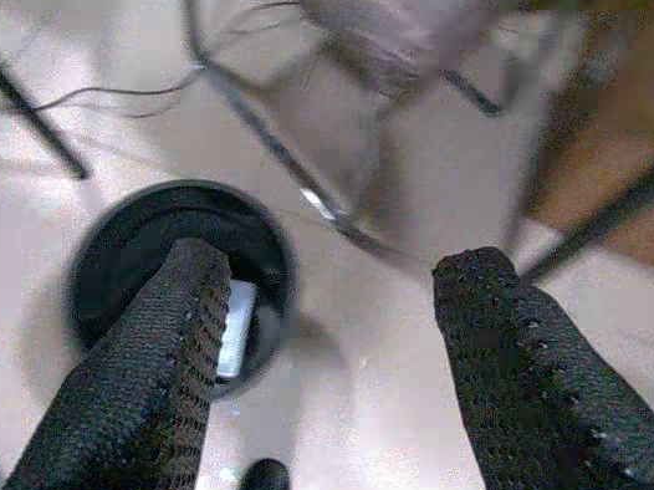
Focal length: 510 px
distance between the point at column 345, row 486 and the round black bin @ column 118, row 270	42.2 centimeters
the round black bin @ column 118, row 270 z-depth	61.3 centimeters
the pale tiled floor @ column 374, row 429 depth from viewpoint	73.2 centimeters
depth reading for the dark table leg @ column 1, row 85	60.9 centimeters
